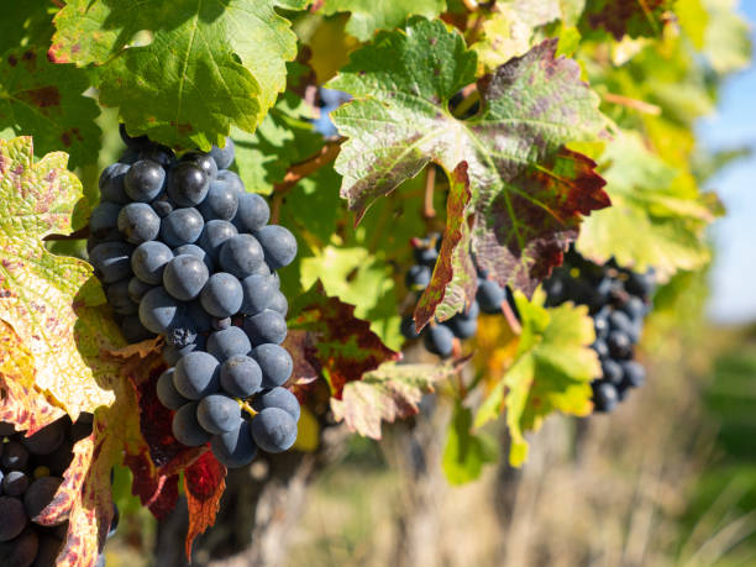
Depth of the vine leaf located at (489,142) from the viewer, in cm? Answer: Around 36.8 cm
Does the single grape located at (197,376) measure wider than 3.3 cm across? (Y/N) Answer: N
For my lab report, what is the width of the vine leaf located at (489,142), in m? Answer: Around 0.108 m
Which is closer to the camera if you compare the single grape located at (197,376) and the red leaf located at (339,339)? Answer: The single grape
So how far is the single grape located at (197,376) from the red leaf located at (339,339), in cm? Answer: Around 7.6 cm
